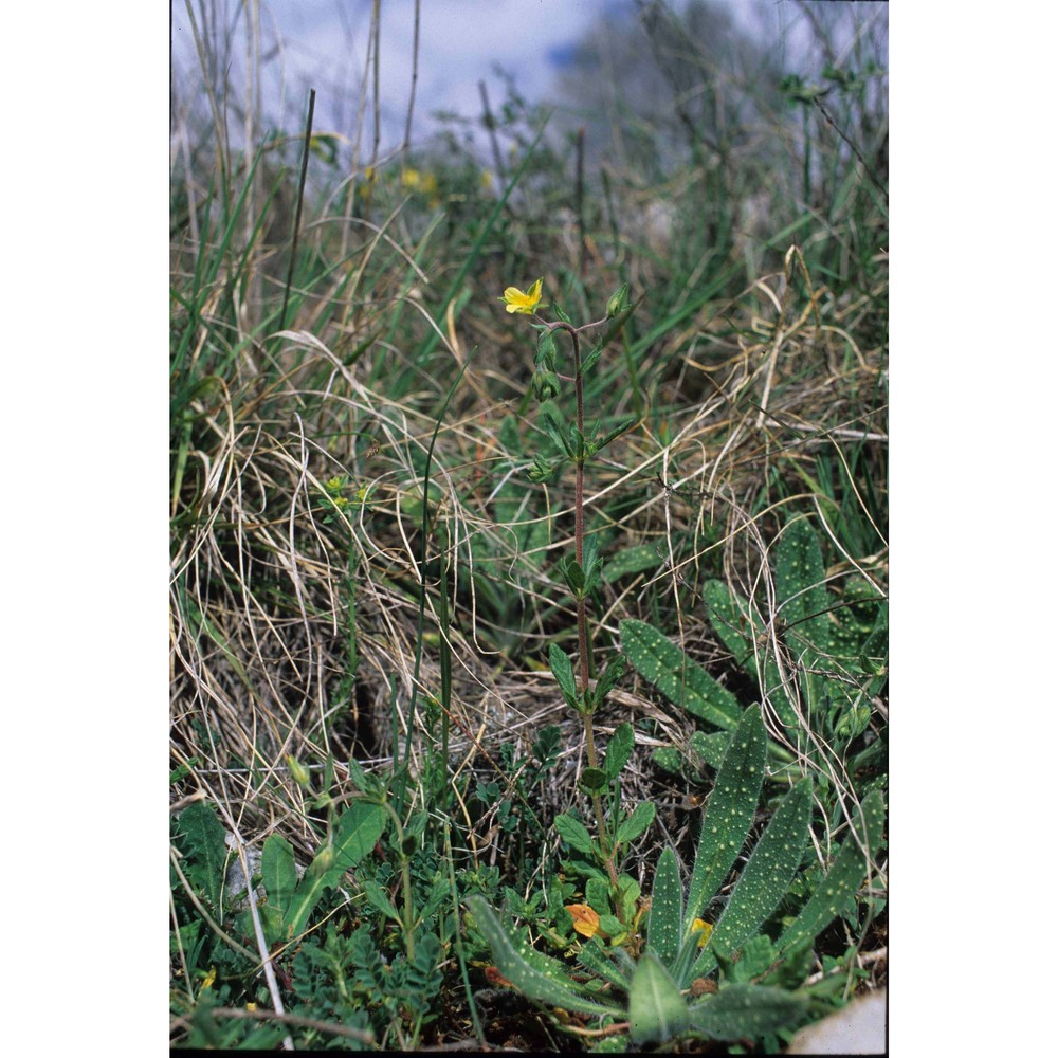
Operator: For my lab report, what is the width of the green leaf near x=728, y=814 in metres?
Robot: Roughly 0.021 meters
Operator: how big is the plant stem near x=584, y=615 lengthwise
Measure in metres.
Robot: Roughly 0.241 meters
Operator: Quick check: how far is the rosette of leaves near x=682, y=934 from the plant stem near x=584, y=615 in metres?
Robot: Roughly 0.145 meters
Operator: Give me the longest visible dimension of the green leaf near x=728, y=814. Measure in metres.
Robot: Roughly 0.105 meters
